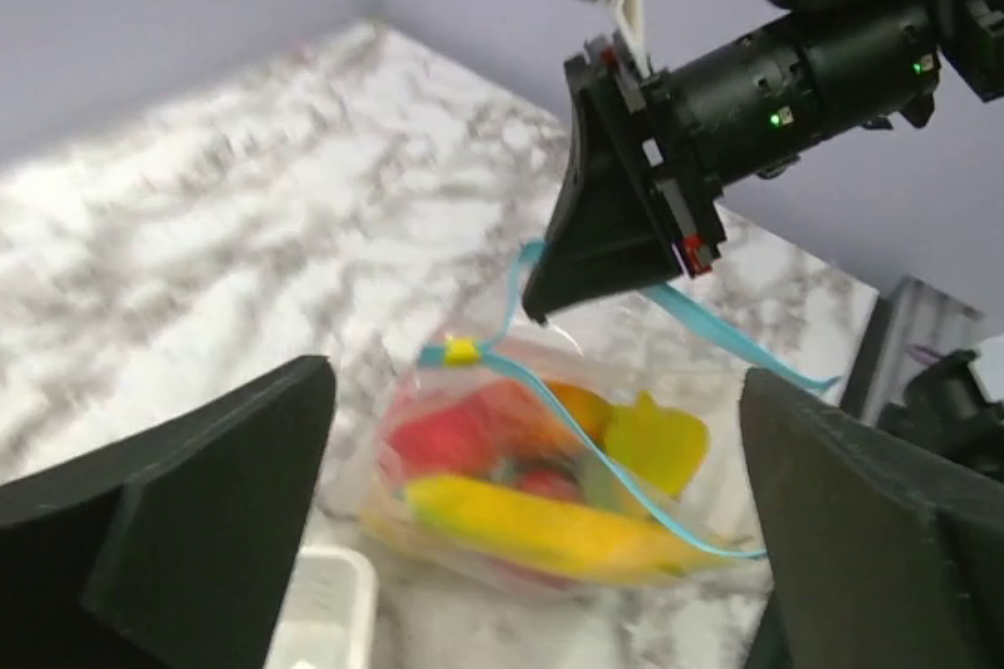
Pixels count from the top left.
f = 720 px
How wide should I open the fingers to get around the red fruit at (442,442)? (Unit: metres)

0.032 metres

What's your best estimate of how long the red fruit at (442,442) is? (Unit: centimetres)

5.7 centimetres

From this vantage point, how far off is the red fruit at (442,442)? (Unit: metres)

0.381 metres

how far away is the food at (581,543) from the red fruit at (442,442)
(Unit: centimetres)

9.0 centimetres

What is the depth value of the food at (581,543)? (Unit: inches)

14.0 inches

